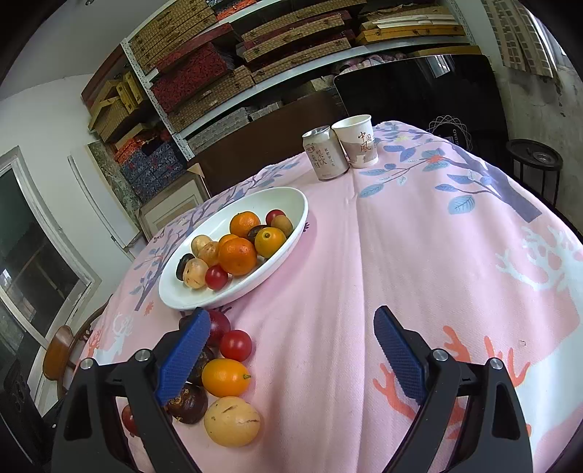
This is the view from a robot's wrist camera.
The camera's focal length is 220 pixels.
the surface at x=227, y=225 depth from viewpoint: 16 inches
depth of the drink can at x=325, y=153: 14 inches
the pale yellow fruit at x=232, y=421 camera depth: 4 inches
